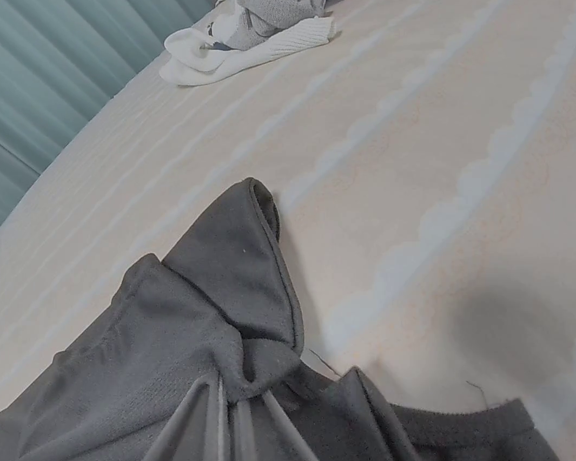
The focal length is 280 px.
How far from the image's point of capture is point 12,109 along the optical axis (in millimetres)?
900

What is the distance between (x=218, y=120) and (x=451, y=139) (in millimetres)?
218

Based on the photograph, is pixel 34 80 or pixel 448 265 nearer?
pixel 448 265

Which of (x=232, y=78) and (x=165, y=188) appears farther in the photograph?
(x=232, y=78)

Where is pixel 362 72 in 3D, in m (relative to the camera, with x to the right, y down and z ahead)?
(0.064, -0.124, 0.209)

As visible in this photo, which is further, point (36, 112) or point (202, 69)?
point (36, 112)

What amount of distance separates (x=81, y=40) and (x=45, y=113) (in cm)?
42.4

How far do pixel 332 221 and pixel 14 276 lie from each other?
587 millimetres

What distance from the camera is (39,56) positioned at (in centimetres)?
86.6

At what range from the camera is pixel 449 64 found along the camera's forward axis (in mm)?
172

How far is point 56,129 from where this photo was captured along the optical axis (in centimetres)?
109.2

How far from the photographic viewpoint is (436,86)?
0.546ft

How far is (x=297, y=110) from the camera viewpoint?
219 millimetres

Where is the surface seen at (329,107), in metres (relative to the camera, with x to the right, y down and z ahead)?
(0.033, -0.090, 0.202)

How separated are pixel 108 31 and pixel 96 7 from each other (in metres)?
0.14

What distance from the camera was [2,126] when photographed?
901 mm

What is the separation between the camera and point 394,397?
0.09 m

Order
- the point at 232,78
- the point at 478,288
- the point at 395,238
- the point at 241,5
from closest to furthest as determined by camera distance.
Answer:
the point at 478,288, the point at 395,238, the point at 241,5, the point at 232,78

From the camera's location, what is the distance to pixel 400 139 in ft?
0.51

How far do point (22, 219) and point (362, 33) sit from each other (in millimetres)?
986

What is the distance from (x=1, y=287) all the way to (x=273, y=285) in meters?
0.65

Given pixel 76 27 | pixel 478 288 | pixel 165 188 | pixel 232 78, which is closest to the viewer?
pixel 478 288

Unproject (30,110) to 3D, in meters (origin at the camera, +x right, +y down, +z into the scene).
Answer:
(-1.261, -0.627, 0.959)
